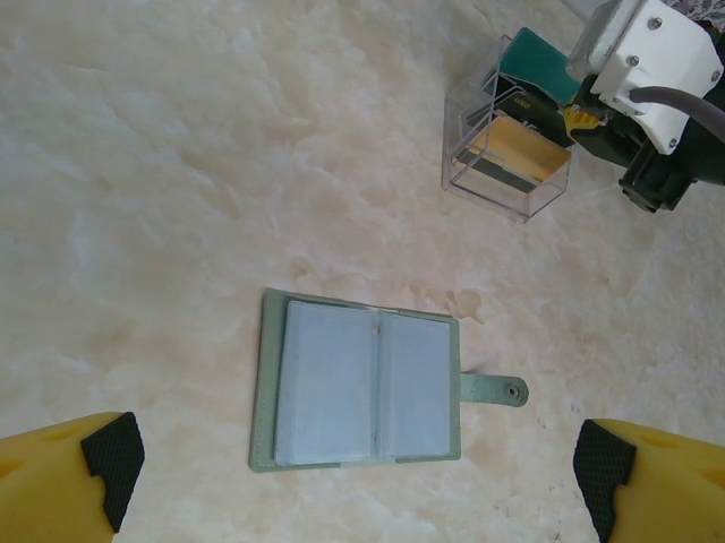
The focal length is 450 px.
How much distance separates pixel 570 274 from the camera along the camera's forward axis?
0.450 m

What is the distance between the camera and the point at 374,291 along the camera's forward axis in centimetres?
32.0

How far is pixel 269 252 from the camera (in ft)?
0.928

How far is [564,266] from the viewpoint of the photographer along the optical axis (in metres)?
0.447

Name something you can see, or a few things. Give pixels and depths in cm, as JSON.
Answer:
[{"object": "card holder", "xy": [360, 381], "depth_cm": 29.3}]

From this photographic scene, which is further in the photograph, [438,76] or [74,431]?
[438,76]

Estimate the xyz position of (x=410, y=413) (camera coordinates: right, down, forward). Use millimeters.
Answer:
(38, 96, 308)

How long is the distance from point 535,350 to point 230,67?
1.104 ft

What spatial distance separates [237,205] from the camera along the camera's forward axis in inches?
10.93

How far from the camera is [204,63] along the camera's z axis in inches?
11.18

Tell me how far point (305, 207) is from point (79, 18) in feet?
0.545

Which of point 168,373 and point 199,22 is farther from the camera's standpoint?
point 199,22

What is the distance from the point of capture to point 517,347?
0.387 metres

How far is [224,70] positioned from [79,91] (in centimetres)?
8.8

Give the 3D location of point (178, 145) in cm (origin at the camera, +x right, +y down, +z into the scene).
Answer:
(-10.6, -7.8, 26.5)

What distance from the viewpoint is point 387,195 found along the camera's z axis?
0.343 metres

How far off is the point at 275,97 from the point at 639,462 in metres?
0.297

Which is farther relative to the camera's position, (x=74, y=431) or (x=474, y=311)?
(x=474, y=311)
